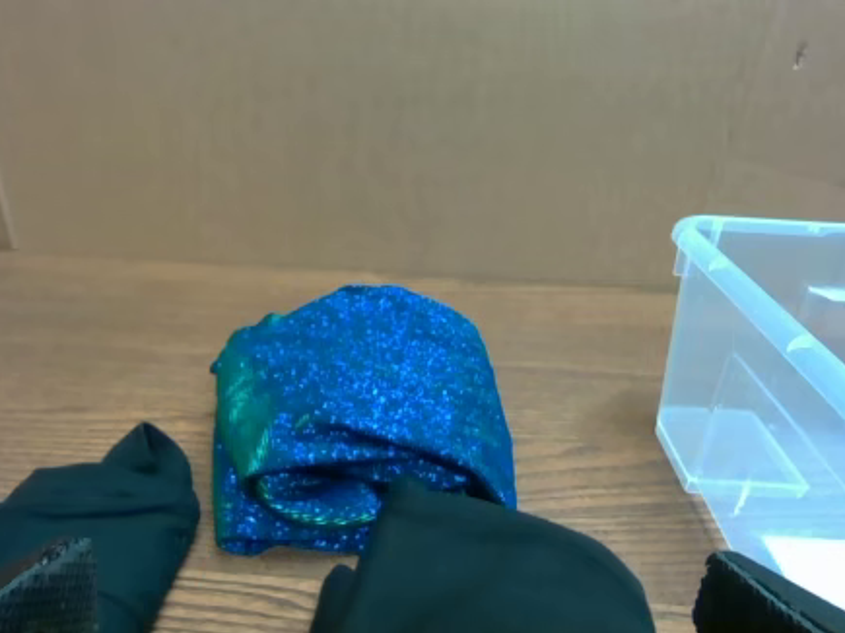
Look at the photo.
Q1. Report the horizontal and vertical correction that brings the gripper in line with the black cloth located at (490,608). Answer in a sentence.
A1. Slide 3.6 centimetres to the right and 11.3 centimetres down.

Q2. How far forward along the gripper's pointing direction does the black cloth located at (490,608) sit relative to the gripper's fingertips? Tell me briefly.
A2. About 9.4 centimetres.

Q3. quick check: the container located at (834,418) left or right of the tool tip
Answer in a sentence.
A3. It's right for the container.

Q4. Tool tip moves 8 centimetres along its heading. Still short of the sparkly blue cloth located at (356,381) afterwards?
A4. yep

